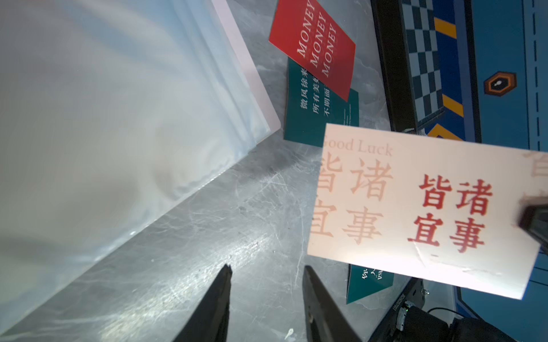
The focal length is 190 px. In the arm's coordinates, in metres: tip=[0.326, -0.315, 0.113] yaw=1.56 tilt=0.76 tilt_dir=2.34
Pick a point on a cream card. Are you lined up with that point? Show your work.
Cream card: at (417, 209)
Where the gripper would land if it went straight down: (209, 230)
Gap right in the picture ≈ 0.101 m
Gap up in the picture ≈ 0.026 m
Picture right, in the arm's axes = (cos(yaw), sin(yaw)) = (cos(1.56), sin(1.56)) = (0.011, 1.000)
Picture up, in the arm's axes = (-sin(yaw), cos(yaw)) = (-1.000, 0.011)
Move = gap right · picture right + gap up · picture up = 0.101 · (0.011, 1.000) + 0.026 · (-1.000, 0.011) = (-0.025, 0.101) m
New position = tip + move = (0.326, -0.315) + (-0.025, 0.101) = (0.301, -0.214) m
Length of the move = √((-0.025)² + 0.101²) = 0.104 m
Lined up (within 0.02 m)? 0.104 ≥ 0.02, so no
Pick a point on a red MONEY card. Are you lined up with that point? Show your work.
Red MONEY card: at (307, 34)
Where the gripper would land if it went straight down: (209, 230)
Gap right in the picture ≈ 0.118 m
Gap up in the picture ≈ 0.212 m
Picture right, in the arm's axes = (cos(yaw), sin(yaw)) = (cos(1.56), sin(1.56)) = (0.011, 1.000)
Picture up, in the arm's axes = (-sin(yaw), cos(yaw)) = (-1.000, 0.011)
Move = gap right · picture right + gap up · picture up = 0.118 · (0.011, 1.000) + 0.212 · (-1.000, 0.011) = (-0.211, 0.120) m
New position = tip + move = (0.326, -0.315) + (-0.211, 0.120) = (0.115, -0.195) m
Length of the move = √((-0.211)² + 0.120²) = 0.243 m
Lined up (within 0.02 m)? 0.243 ≥ 0.02, so no
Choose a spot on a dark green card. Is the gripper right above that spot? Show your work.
Dark green card: at (316, 107)
Where the gripper would land if it went straight down: (209, 230)
Gap right in the picture ≈ 0.135 m
Gap up in the picture ≈ 0.129 m
Picture right, in the arm's axes = (cos(yaw), sin(yaw)) = (cos(1.56), sin(1.56)) = (0.011, 1.000)
Picture up, in the arm's axes = (-sin(yaw), cos(yaw)) = (-1.000, 0.011)
Move = gap right · picture right + gap up · picture up = 0.135 · (0.011, 1.000) + 0.129 · (-1.000, 0.011) = (-0.128, 0.136) m
New position = tip + move = (0.326, -0.315) + (-0.128, 0.136) = (0.198, -0.179) m
Length of the move = √((-0.128)² + 0.136²) = 0.187 m
Lined up (within 0.02 m)? 0.187 ≥ 0.02, so no
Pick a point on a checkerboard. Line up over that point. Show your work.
Checkerboard: at (419, 61)
Where the gripper would land if it went straight down: (209, 230)
Gap right in the picture ≈ 0.353 m
Gap up in the picture ≈ 0.236 m
Picture right, in the arm's axes = (cos(yaw), sin(yaw)) = (cos(1.56), sin(1.56)) = (0.011, 1.000)
Picture up, in the arm's axes = (-sin(yaw), cos(yaw)) = (-1.000, 0.011)
Move = gap right · picture right + gap up · picture up = 0.353 · (0.011, 1.000) + 0.236 · (-1.000, 0.011) = (-0.232, 0.356) m
New position = tip + move = (0.326, -0.315) + (-0.232, 0.356) = (0.094, 0.041) m
Length of the move = √((-0.232)² + 0.356²) = 0.425 m
Lined up before the move (within 0.02 m)? 0.425 ≥ 0.02, so no
